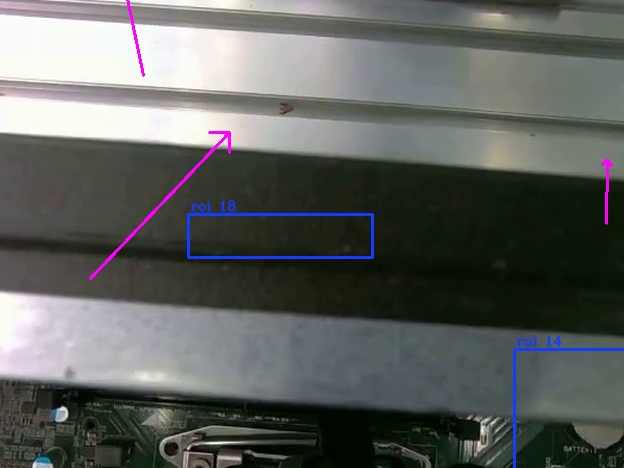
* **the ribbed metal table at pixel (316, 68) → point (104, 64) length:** 9.8cm.
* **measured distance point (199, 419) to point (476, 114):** 17.7cm.
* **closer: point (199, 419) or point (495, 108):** Point (199, 419).
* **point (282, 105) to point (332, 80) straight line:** 2.6cm.
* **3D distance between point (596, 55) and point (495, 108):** 5.5cm.
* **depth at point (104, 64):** 21.9cm.
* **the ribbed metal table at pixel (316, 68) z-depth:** 22.1cm.
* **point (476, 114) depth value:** 21.8cm.
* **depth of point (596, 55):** 22.2cm.
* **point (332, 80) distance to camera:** 22.0cm.
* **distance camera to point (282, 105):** 22.2cm.
